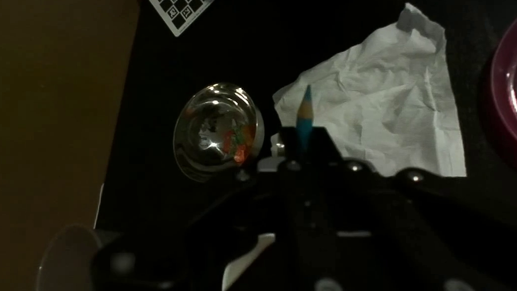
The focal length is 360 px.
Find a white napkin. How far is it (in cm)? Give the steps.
Location: (383, 100)
Endpoints: (279, 115), (450, 87)
Span in pixels = sqrt((450 - 279)^2 + (115 - 87)^2) = 173 px
Actual span: about 18.3 cm
Distance from the camera = focal length * actual span / span in pixels = 360 * 18.3 / 173 = 38.1 cm
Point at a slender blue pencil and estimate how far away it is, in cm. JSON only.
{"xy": [303, 128], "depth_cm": 16.6}
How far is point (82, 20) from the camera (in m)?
0.571
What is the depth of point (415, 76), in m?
0.369
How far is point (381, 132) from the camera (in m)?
0.376
